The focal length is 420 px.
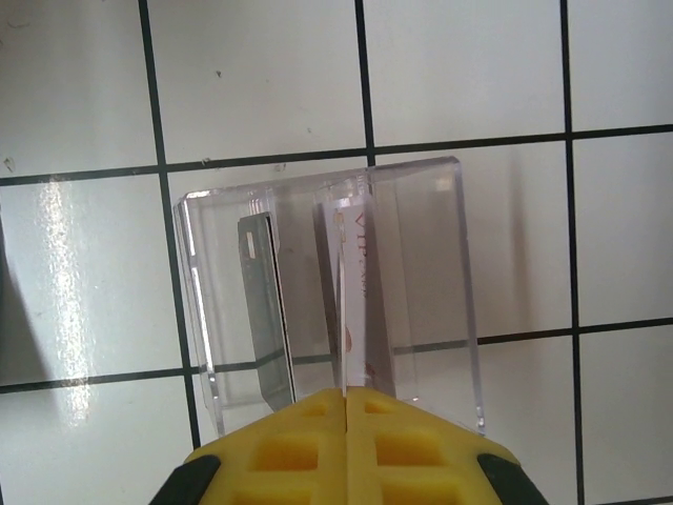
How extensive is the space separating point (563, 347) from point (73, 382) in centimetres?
25.0

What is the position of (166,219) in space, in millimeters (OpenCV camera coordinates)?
(-82, -18, 199)

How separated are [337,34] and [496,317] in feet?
0.52

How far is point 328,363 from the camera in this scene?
0.21 m

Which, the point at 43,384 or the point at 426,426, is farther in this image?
the point at 43,384

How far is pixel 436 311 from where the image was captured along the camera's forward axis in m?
0.21

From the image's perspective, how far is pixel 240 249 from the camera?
0.20m

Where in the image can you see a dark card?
[262, 305]

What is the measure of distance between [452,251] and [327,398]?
142 mm

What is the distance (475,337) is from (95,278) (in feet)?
0.63

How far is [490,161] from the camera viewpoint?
20.5cm

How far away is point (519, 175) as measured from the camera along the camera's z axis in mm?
206

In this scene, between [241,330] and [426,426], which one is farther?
[241,330]

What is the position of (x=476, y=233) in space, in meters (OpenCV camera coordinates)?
(0.070, -0.012, 0.208)

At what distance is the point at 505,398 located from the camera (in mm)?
216

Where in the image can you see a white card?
(351, 273)

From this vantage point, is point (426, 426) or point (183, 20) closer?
point (426, 426)

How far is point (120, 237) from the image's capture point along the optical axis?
19.9 centimetres

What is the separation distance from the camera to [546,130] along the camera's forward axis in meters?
0.20
